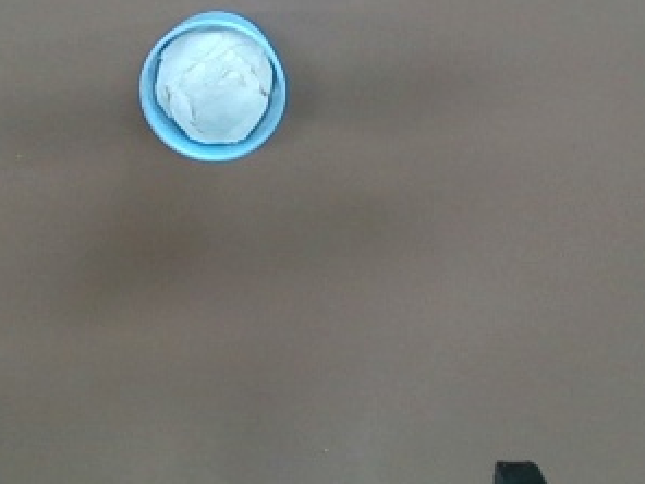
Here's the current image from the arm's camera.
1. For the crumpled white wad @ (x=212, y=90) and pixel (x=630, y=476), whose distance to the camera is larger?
pixel (x=630, y=476)
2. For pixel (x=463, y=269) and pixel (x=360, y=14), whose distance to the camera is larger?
pixel (x=463, y=269)
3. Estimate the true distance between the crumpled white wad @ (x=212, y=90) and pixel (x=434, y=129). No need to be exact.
17 cm
